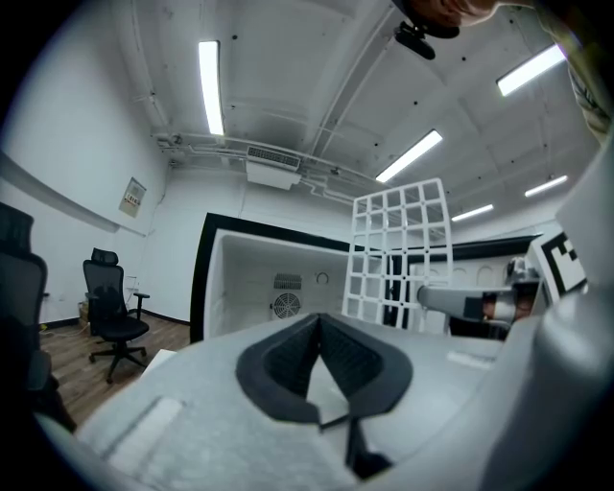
the fridge seen at (x=248, y=277) range from camera: 0.39 metres.
closest to lens, the spot at pixel (x=177, y=275) or the spot at pixel (x=330, y=153): The spot at pixel (x=177, y=275).
the spot at pixel (x=311, y=116) depth value: 1.69 metres.
